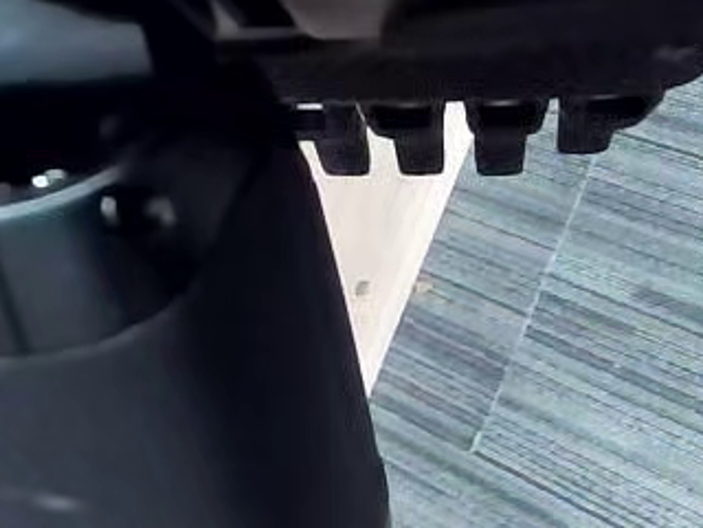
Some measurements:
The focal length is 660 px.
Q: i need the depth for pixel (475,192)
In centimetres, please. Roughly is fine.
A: 61 cm
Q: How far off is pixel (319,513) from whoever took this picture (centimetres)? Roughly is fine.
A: 7 cm
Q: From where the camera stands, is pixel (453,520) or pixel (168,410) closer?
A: pixel (168,410)
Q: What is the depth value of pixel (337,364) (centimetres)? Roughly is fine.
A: 7 cm
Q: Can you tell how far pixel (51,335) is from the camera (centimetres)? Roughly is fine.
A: 5 cm
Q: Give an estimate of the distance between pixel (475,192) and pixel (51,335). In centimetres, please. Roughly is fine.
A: 58 cm
